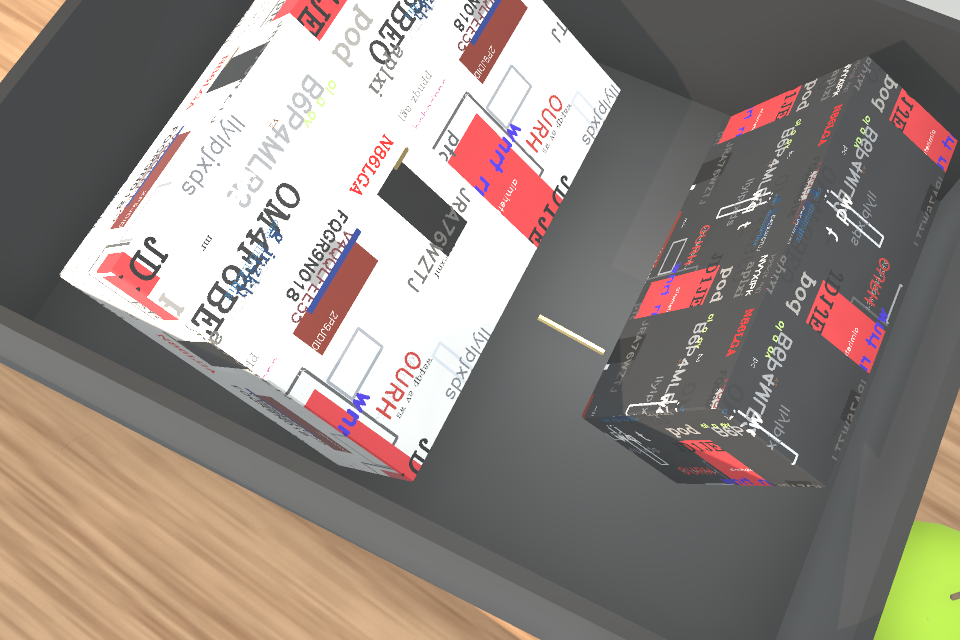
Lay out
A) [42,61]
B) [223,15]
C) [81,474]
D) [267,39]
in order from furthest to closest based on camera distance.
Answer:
[223,15], [81,474], [42,61], [267,39]

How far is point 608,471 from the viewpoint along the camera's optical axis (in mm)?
498

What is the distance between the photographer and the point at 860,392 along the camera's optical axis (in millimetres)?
426

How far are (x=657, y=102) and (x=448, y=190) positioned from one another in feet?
0.56

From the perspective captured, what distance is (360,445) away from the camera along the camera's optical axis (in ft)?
1.43

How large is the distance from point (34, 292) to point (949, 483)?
1.483 feet

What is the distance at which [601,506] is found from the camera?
1.614 ft

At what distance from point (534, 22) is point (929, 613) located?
0.30 metres

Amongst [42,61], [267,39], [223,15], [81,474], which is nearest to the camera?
[267,39]

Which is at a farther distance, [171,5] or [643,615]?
[171,5]

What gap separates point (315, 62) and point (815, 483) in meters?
0.26

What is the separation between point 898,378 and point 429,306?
20.9cm

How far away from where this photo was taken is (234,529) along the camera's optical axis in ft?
1.61

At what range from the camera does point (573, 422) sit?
1.664 ft

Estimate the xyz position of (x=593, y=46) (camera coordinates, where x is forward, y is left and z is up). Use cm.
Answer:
(57.6, -6.2, 15.0)

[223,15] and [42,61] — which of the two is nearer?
[42,61]

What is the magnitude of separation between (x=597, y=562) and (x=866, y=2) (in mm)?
276

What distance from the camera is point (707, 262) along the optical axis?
0.46 metres

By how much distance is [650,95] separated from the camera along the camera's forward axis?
0.58 meters

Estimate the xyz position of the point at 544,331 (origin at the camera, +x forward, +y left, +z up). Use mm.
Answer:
(525, -32, -6)

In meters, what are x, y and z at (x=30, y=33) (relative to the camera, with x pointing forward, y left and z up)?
(0.597, 0.255, 0.163)

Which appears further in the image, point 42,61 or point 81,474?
point 81,474

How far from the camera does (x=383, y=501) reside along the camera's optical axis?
0.38 metres
